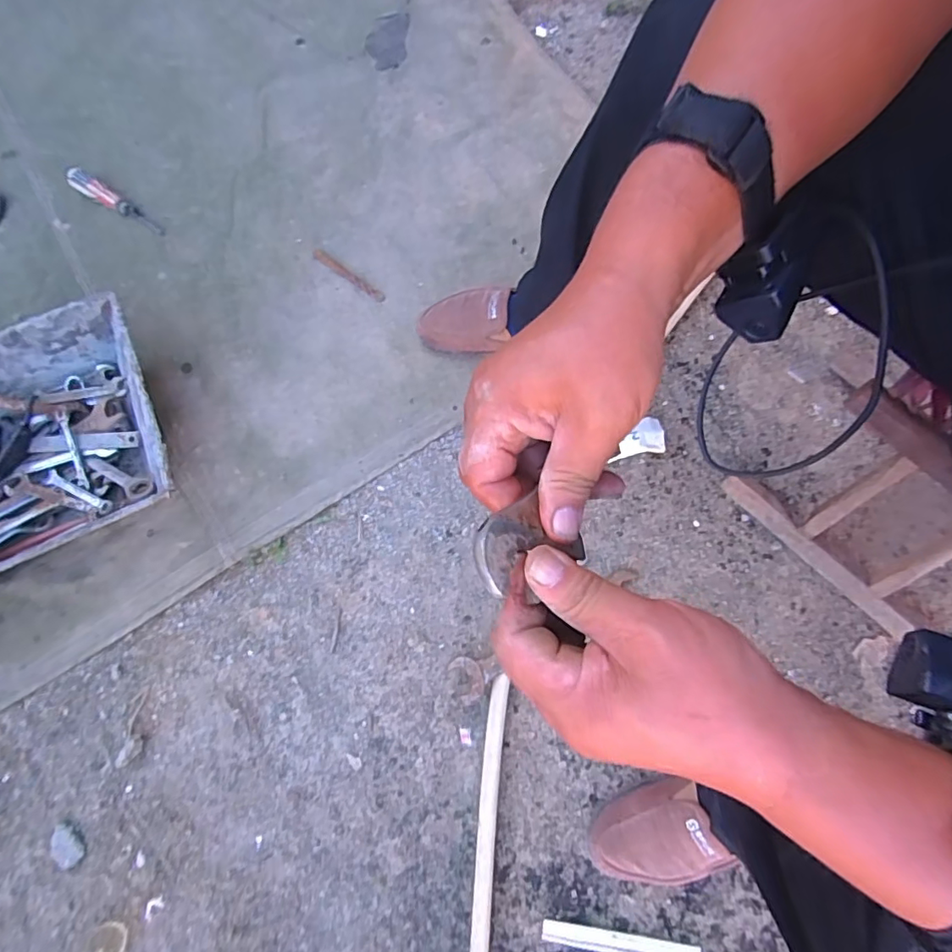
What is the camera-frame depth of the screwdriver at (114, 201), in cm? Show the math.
Edge pixels: (65, 173), (163, 229)
True size across the view ≈ 17.8 cm
Size in pixels = √((163 - 65)² + (229 - 173)²) = 113 px
Focal length ≈ 530 px
Distance = focal length · true size / size in pixels = 530 · 17.8 / 113 = 83.5 cm
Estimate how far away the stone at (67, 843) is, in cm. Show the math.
Edge pixels: (65, 822), (65, 871)
True size across the view ≈ 6.0 cm
Size in pixels = 871 - 822 = 49 px
Distance = focal length · true size / size in pixels = 530 · 6.0 / 49 = 64.9 cm
